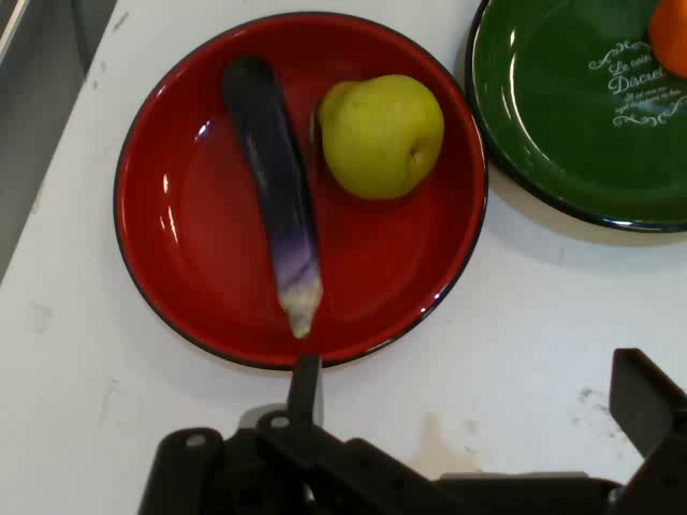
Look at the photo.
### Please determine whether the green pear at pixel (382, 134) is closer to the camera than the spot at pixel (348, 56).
Yes.

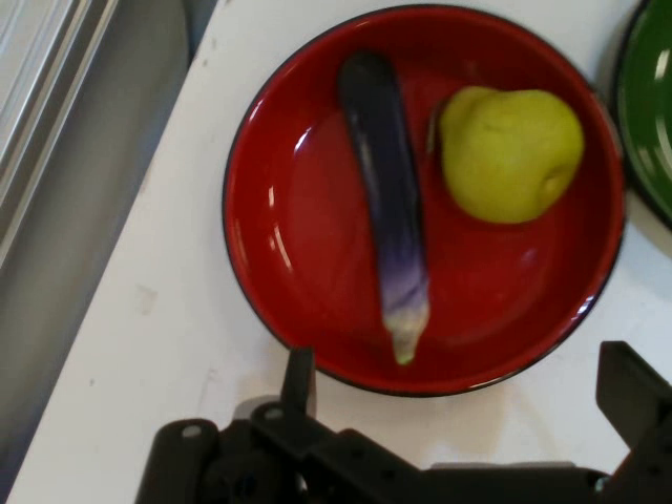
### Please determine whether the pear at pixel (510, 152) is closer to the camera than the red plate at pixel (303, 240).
Yes.

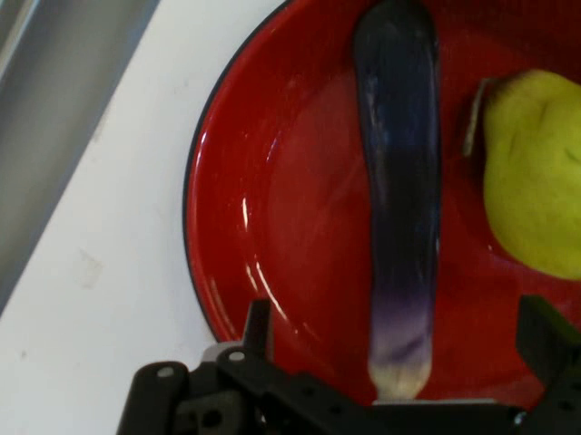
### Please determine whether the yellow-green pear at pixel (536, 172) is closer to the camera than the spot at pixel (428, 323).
Yes.

